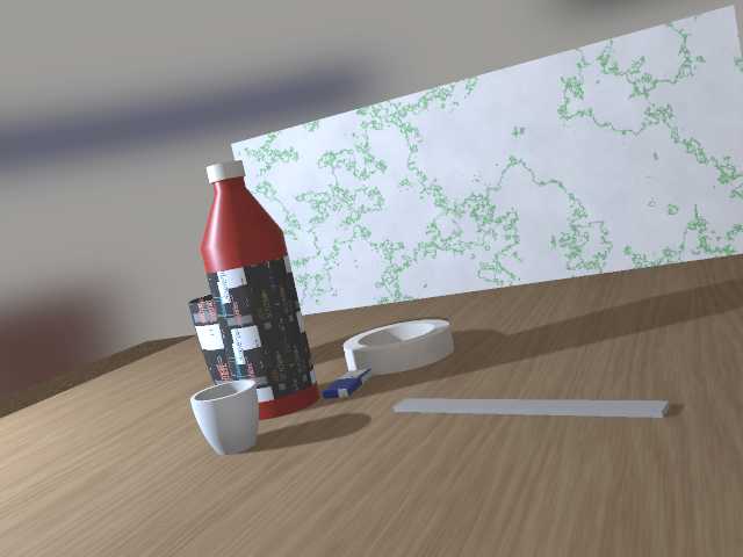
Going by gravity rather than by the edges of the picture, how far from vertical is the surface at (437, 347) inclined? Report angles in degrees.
0
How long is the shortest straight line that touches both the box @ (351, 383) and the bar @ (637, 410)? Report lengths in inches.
2.7
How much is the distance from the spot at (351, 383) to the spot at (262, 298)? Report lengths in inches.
4.2
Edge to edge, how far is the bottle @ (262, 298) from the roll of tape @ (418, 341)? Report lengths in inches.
1.9
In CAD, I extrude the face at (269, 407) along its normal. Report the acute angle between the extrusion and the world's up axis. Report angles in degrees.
90
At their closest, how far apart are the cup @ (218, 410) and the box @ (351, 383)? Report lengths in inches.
3.1
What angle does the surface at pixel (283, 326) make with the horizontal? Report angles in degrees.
90
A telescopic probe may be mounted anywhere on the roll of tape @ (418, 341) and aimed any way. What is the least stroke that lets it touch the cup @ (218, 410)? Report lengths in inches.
5.4
